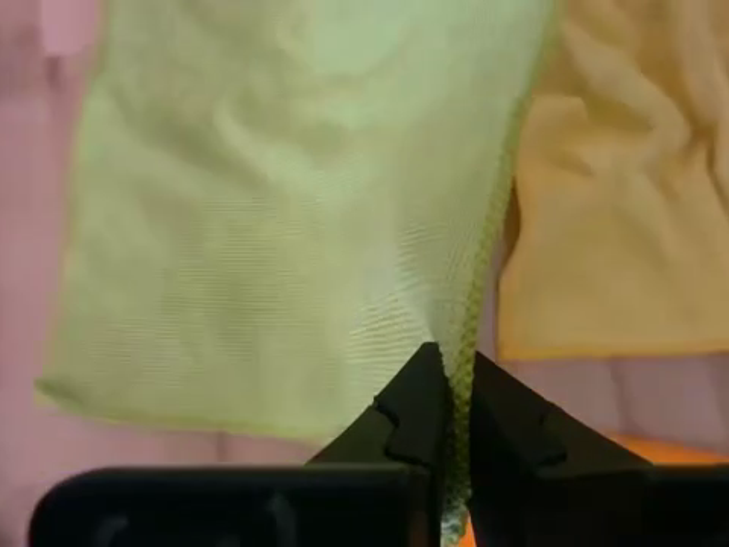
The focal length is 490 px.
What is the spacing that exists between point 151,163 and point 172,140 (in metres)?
0.016

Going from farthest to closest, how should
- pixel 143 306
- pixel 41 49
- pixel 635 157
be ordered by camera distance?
pixel 41 49 > pixel 143 306 > pixel 635 157

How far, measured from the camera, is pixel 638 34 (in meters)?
0.240

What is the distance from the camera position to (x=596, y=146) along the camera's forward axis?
0.227m

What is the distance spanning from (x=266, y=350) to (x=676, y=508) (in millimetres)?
218

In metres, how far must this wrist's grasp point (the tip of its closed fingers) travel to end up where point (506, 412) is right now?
0.038

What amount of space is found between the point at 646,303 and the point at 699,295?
0.079ft

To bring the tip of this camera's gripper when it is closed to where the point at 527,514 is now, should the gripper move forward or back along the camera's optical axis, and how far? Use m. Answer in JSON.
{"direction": "back", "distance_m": 0.051}

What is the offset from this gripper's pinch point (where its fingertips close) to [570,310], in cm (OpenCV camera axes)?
(7.9, -0.2, 11.7)

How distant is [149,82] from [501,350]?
22.8cm

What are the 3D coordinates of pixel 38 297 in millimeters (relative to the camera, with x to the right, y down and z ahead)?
(-162, 12, 257)

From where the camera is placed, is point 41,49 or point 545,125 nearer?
point 545,125

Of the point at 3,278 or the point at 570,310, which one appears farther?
the point at 3,278

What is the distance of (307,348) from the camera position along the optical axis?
0.236m

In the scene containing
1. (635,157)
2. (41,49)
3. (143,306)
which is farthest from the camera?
(41,49)

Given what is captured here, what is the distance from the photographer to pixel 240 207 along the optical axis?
25.2 centimetres

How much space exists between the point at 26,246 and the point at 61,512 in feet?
0.892

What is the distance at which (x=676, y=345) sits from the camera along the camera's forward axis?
0.717ft

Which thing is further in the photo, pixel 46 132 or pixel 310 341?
pixel 46 132

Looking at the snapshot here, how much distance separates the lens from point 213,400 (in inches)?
9.43

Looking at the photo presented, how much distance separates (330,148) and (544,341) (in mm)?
140

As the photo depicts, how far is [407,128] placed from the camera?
0.771 feet

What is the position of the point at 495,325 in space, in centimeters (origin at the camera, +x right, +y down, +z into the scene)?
(6.4, 2.5, 23.3)

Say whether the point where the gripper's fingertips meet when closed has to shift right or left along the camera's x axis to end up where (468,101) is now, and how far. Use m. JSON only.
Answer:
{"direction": "right", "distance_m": 0.030}

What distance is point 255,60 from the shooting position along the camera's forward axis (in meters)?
0.265

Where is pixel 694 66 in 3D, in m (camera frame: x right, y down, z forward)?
(0.154, -0.097, 0.217)

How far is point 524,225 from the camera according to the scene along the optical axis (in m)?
0.233
